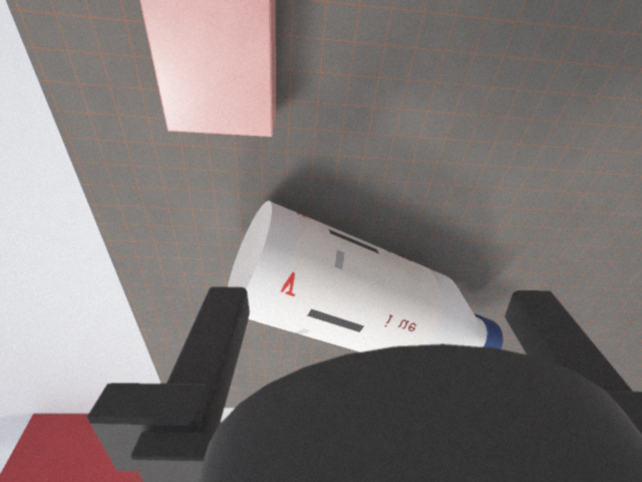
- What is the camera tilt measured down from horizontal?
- 49 deg.
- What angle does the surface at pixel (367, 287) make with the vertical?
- 37 deg.
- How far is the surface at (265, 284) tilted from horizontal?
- 25 deg.
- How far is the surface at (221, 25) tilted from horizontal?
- 0 deg.
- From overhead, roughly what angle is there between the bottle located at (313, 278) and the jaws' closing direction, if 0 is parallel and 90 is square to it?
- 30 deg.
